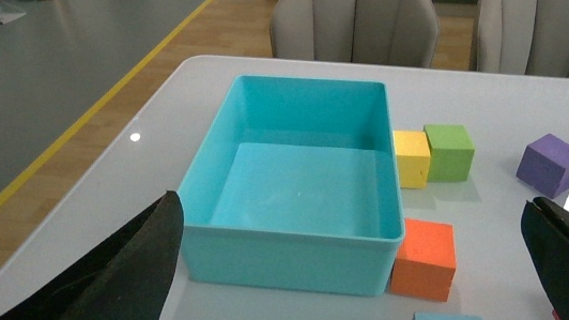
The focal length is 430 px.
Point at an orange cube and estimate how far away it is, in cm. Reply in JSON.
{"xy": [424, 269], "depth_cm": 43.0}
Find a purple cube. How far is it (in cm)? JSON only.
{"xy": [550, 167], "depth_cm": 57.2}
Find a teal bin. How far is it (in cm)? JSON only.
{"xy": [288, 191], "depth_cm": 59.5}
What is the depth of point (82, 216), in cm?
55.8
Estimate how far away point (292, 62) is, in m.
0.96
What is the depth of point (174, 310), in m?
0.45
